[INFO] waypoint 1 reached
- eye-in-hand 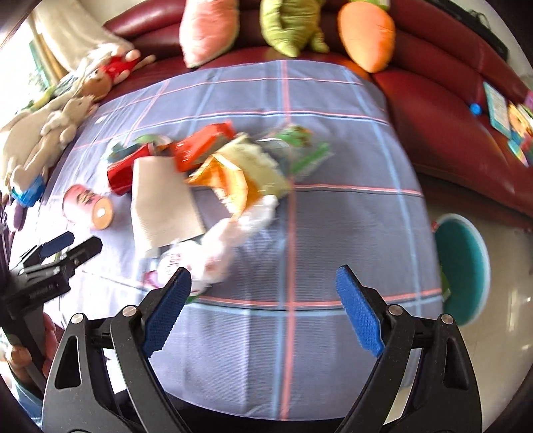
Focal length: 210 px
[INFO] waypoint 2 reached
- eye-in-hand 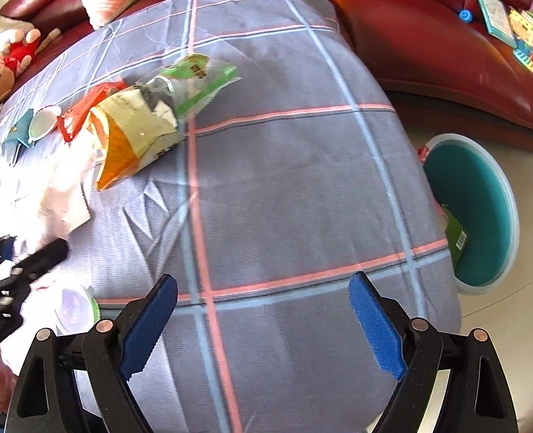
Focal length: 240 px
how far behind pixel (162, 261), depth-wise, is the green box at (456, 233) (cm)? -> 16.3 centimeters.
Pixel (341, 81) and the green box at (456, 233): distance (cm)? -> 34.3 centimeters.
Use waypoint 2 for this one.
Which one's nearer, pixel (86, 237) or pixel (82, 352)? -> Pixel (82, 352).
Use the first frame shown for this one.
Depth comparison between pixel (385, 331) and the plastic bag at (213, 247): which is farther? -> The plastic bag at (213, 247).
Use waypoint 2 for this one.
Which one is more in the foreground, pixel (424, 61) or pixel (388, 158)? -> Pixel (388, 158).
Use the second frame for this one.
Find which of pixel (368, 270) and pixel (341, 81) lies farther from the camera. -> Pixel (341, 81).
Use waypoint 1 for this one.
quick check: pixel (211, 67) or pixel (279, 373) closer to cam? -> Pixel (279, 373).
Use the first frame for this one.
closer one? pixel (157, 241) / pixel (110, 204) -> Pixel (157, 241).
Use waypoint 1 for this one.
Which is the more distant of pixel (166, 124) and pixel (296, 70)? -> Pixel (296, 70).
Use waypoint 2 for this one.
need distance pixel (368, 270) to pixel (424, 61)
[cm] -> 51.6 centimeters.
